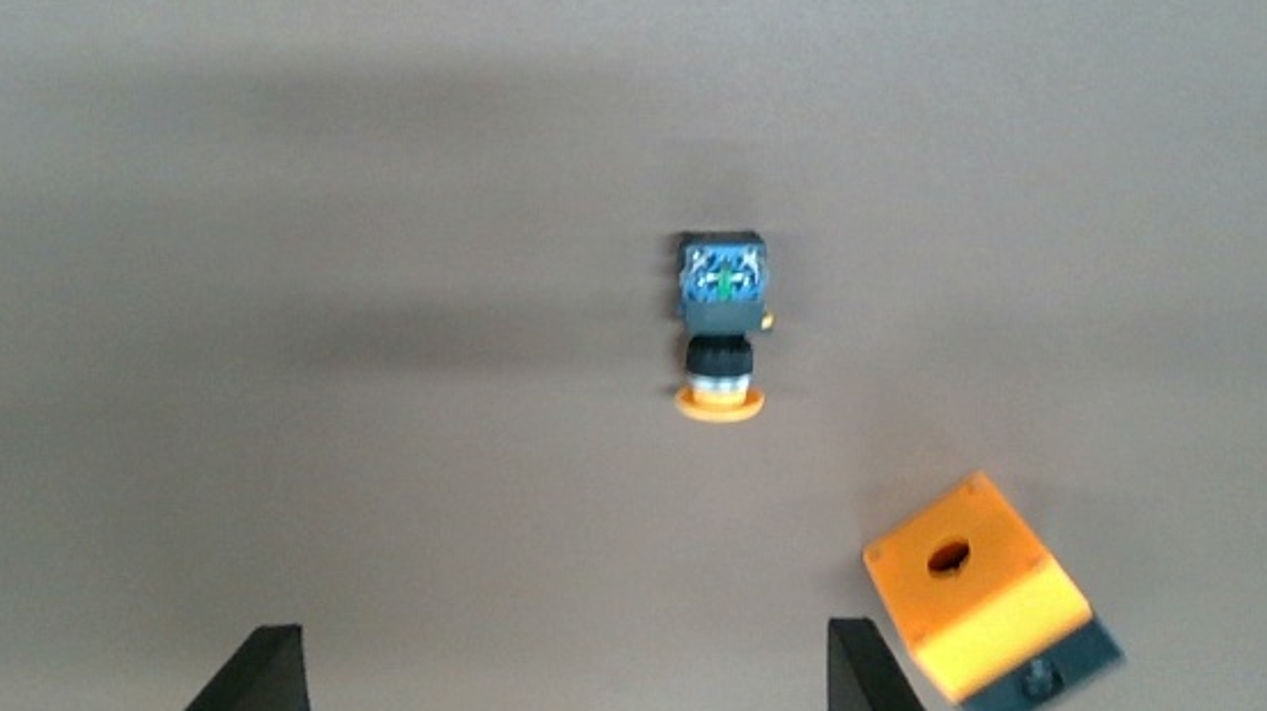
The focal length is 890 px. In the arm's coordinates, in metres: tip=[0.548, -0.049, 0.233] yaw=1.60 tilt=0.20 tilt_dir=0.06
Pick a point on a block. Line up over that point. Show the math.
Block: pixel (976, 588)
Where the gripper would land: (590, 282)
Error right in the picture ≈ 0.161 m
Error up in the picture ≈ -0.121 m
Picture right, in the arm's axes = (cos(yaw), sin(yaw)) = (cos(1.60), sin(1.60)) = (-0.029, 1.000)
Picture up, in the arm's axes = (-sin(yaw), cos(yaw)) = (-1.000, -0.029)
Move = error right × picture right + error up × picture up = 0.161 × (-0.029, 1.000) + (-0.121) × (-1.000, -0.029) = (0.116, 0.165) m
New position = tip + move = (0.548, -0.049) + (0.116, 0.165) = (0.664, 0.116) m
Length of the move = √(0.116² + 0.165²) = 0.202 m
Lined up already (within 0.02 m)? 0.202 ≥ 0.02, so no
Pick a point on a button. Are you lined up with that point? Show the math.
Button: pixel (724, 322)
Where the gripper would land: (590, 282)
Error right in the picture ≈ 0.057 m
Error up in the picture ≈ -0.012 m
Picture right, in the arm's axes = (cos(yaw), sin(yaw)) = (cos(1.60), sin(1.60)) = (-0.029, 1.000)
Picture up, in the arm's axes = (-sin(yaw), cos(yaw)) = (-1.000, -0.029)
Move = error right × picture right + error up × picture up = 0.057 × (-0.029, 1.000) + (-0.012) × (-1.000, -0.029) = (0.010, 0.057) m
New position = tip + move = (0.548, -0.049) + (0.010, 0.057) = (0.558, 0.008) m
Length of the move = √(0.010² + 0.057²) = 0.058 m
Lined up (within 0.02 m)? 0.058 ≥ 0.02, so no
